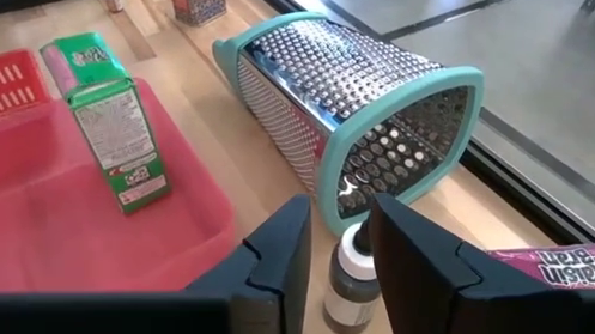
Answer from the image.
Q: Estimate the distance between the camera and the little dark-capped bottle near <351, 281>. Use a full sentence.
A: In this image, the depth of the little dark-capped bottle near <351, 281> is roughly 21.2 centimetres.
Q: How far is the spot at pixel <589, 199> from where the picture was taken? Use a full sentence.
A: The spot at pixel <589, 199> lies at roughly 146.6 centimetres from the camera.
Q: Quick check: how far is the spot at pixel <326, 230> from the little dark-capped bottle near <351, 281>? Use a full sentence.
A: The direct distance between the spot at pixel <326, 230> and the little dark-capped bottle near <351, 281> works out to 10.9 centimetres.
Q: Depth estimate for the spot at pixel <564, 111>, please. Use a full sentence.
A: The distance from the camera to the spot at pixel <564, 111> comes out to 178.3 centimetres.
